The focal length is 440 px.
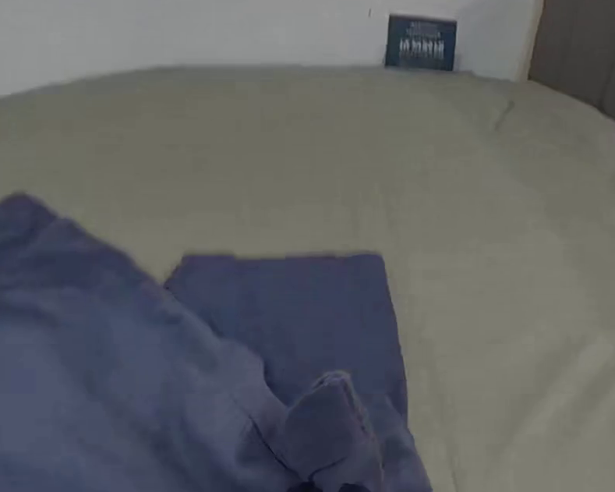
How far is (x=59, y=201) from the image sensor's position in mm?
439

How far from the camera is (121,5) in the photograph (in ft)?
2.953

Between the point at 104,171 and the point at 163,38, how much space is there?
24.62 inches

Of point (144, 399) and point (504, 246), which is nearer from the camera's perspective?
point (144, 399)

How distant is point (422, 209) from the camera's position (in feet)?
1.406

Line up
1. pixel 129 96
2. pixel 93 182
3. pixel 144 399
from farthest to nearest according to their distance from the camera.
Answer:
pixel 129 96 → pixel 93 182 → pixel 144 399

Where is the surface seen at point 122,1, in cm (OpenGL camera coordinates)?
(-43.6, 58.1, -89.8)

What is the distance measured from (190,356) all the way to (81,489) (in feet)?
0.325

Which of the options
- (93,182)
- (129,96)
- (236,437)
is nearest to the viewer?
(236,437)

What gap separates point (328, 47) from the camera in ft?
3.340

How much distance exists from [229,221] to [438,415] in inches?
9.88

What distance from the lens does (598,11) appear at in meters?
0.687

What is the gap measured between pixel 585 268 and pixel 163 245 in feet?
1.263

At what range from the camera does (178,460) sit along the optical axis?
0.669 feet

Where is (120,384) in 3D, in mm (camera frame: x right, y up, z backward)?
(-111, -79, -237)

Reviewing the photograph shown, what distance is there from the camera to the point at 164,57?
98.5cm

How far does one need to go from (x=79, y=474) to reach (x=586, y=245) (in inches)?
18.19

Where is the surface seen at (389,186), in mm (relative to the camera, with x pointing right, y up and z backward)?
(86, 64, -463)

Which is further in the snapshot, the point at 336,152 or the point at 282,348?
the point at 336,152

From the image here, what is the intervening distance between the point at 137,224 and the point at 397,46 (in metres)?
0.871

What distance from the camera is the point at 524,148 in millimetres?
567

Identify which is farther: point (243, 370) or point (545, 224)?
point (545, 224)

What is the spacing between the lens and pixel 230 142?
1.826 feet
